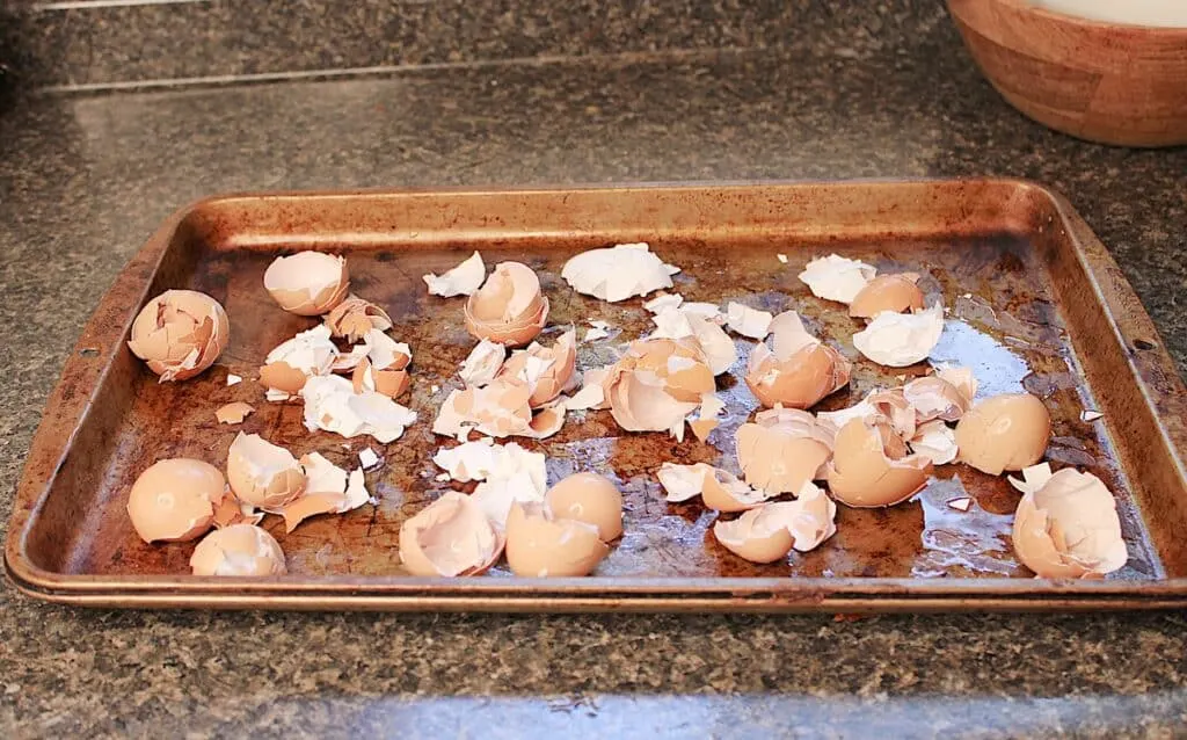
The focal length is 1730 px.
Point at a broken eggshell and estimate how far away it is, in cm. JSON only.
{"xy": [617, 273], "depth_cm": 84.1}
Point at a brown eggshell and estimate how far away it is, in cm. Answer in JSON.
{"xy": [872, 470], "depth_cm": 69.0}
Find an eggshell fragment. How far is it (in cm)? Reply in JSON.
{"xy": [780, 527], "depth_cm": 67.6}
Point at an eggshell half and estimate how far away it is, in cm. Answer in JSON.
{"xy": [551, 544], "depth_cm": 66.0}
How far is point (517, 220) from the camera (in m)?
0.88
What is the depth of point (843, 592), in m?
0.63
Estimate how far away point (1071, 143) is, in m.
0.97
